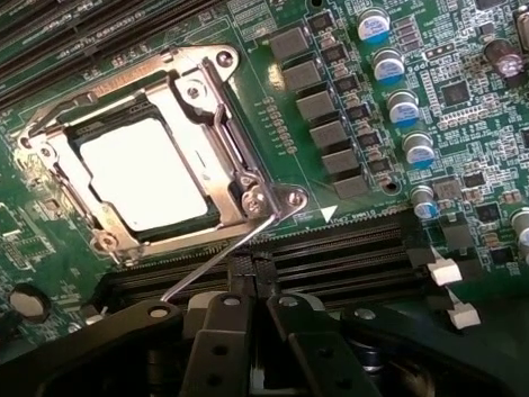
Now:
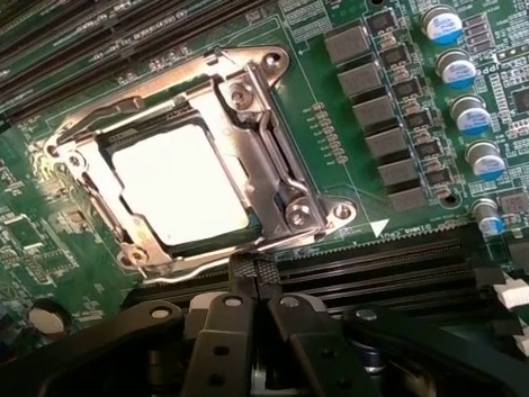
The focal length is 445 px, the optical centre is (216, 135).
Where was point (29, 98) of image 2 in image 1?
[2, 93]
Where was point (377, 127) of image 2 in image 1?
[320, 120]
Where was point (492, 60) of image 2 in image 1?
[421, 58]
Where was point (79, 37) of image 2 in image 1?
[45, 36]
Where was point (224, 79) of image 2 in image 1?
[180, 75]
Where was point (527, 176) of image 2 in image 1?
[458, 164]
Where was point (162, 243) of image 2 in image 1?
[130, 229]
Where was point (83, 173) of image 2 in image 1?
[55, 164]
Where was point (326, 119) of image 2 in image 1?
[276, 112]
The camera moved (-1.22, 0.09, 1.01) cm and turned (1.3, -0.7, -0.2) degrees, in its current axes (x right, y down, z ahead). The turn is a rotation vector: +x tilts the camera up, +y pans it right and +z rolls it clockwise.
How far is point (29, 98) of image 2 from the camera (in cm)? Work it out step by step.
Same point in image 1: (2, 93)
Lens distortion: small
Without the rotation = (2, 93) rotated by (-1.3, 0.7, 0.2) degrees = (9, 103)
Disparity in x = 9 - 29 = -20 px
Pixels from centre = 9 - 216 = -207 px
Depth = (focal length * move right - pixels from centre * move ahead) / disparity = (445 * (-1.22) - (-207) * 1.01) / (-20) = (-542.9 - (-209.07)) / (-20) = -333.83 / (-20) = 16.7 cm
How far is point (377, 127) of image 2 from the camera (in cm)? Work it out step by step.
Same point in image 1: (320, 120)
Lens distortion: small
Without the rotation = (320, 120) rotated by (-1.3, 0.7, 0.2) degrees = (326, 130)
Disparity in x = 326 - 377 = -51 px
Pixels from centre = 326 - 216 = 110 px
Depth = (focal length * move right - pixels from centre * move ahead) / disparity = (445 * (-1.22) - 110 * 1.01) / (-51) = (-542.9 - 111.1) / (-51) = -654 / (-51) = 12.8 cm
